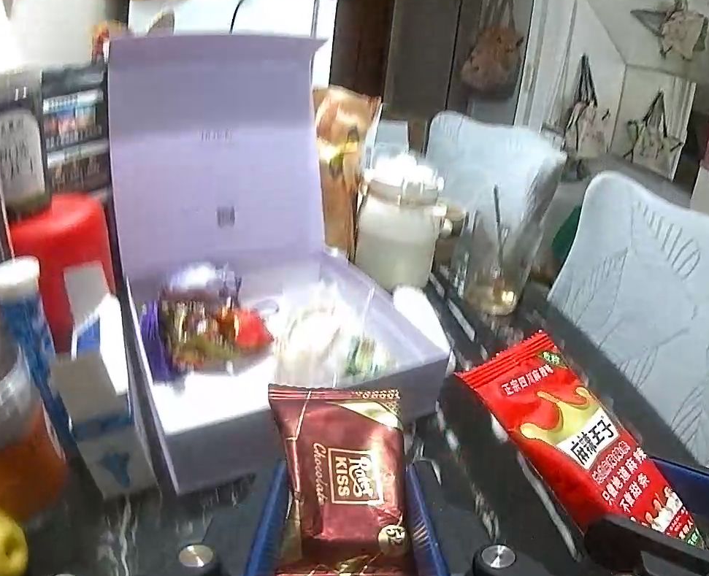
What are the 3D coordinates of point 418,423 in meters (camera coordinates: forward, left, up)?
(0.348, -0.053, -0.109)

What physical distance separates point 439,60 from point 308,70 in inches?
121.43

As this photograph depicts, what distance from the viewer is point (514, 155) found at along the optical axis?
2.672ft

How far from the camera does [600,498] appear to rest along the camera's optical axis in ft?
0.385

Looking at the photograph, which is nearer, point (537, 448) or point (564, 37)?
point (537, 448)

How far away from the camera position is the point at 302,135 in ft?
1.558

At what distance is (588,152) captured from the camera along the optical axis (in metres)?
1.960

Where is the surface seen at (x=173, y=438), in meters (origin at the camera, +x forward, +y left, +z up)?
(0.239, 0.107, -0.086)

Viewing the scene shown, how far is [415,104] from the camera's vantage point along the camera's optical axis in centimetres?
345.7

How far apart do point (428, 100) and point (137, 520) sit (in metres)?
3.525

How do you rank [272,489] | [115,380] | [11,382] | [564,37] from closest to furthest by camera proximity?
[272,489] < [11,382] < [115,380] < [564,37]

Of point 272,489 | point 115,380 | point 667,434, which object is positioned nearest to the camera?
point 272,489

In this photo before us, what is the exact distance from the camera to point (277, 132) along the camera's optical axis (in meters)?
0.459

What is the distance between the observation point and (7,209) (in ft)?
0.831

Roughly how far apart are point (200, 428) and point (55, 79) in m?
0.352

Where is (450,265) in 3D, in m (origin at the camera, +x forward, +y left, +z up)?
(0.644, -0.139, 0.035)

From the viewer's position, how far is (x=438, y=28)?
3.019 m

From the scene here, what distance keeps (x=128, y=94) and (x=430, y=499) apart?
44.4cm

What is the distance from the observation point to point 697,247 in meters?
0.460

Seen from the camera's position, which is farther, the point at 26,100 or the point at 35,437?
the point at 26,100

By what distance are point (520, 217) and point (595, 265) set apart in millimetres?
174

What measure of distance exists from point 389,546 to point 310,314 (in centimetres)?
28.8
